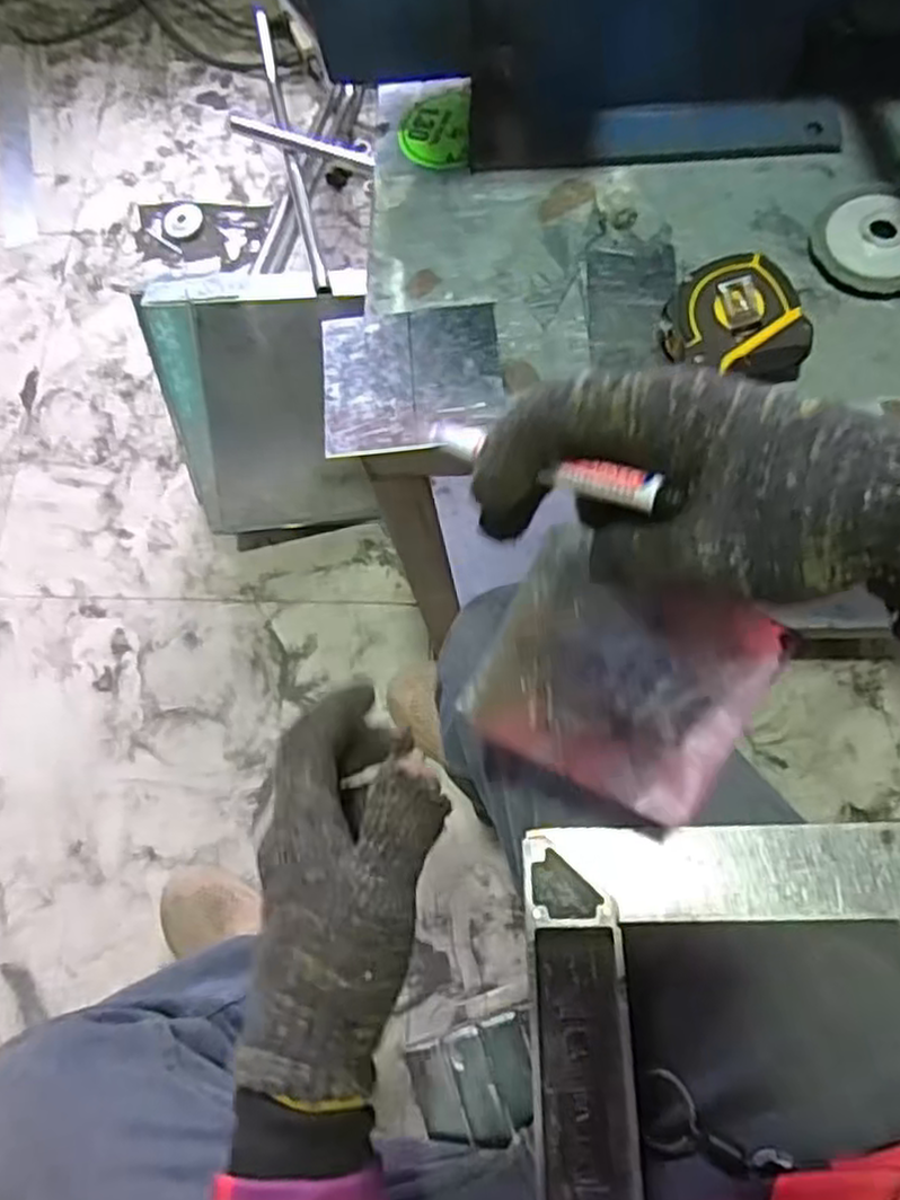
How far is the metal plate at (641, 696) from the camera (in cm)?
34.0
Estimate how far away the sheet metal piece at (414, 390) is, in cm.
50.2
